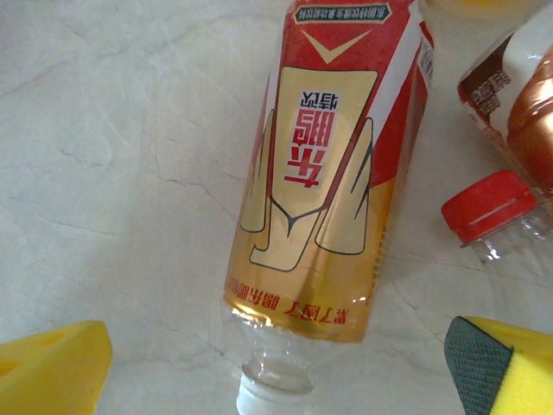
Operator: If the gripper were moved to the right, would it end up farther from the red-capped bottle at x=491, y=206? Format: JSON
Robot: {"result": false}
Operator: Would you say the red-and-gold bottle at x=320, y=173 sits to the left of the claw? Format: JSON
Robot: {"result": false}
